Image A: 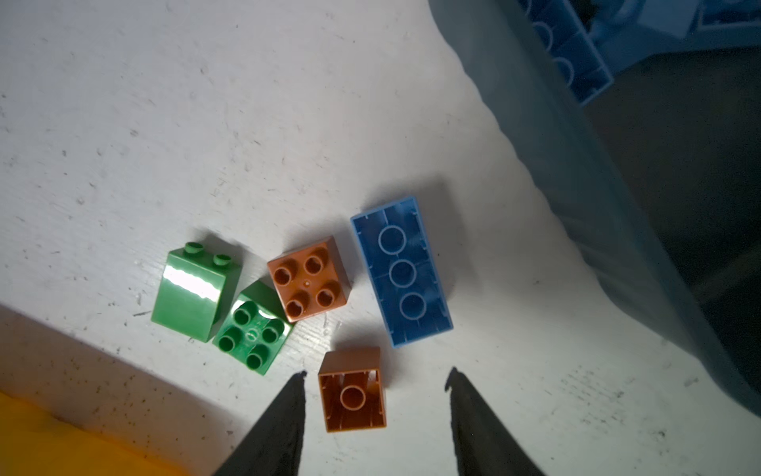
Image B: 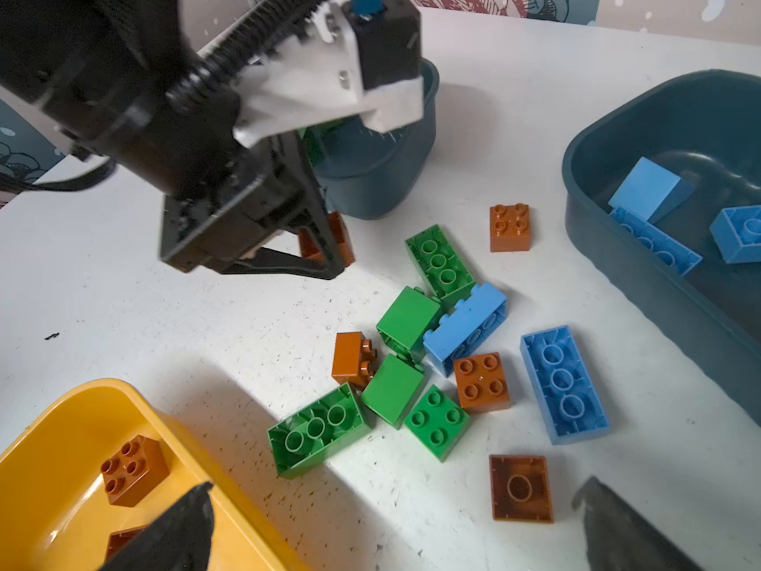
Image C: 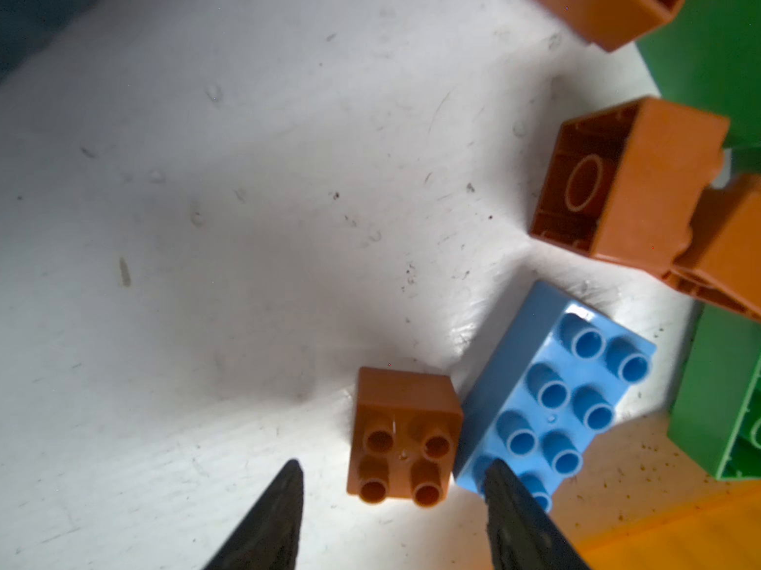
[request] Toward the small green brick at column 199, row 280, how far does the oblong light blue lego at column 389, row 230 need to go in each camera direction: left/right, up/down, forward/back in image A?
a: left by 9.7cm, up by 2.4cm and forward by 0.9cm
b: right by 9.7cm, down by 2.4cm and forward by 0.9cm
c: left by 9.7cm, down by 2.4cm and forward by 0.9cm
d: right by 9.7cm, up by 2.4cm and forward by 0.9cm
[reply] c
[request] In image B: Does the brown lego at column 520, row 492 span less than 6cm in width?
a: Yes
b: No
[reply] a
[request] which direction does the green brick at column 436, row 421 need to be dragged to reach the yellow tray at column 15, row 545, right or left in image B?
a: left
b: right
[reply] a
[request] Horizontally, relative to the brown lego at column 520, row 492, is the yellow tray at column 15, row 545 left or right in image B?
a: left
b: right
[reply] a
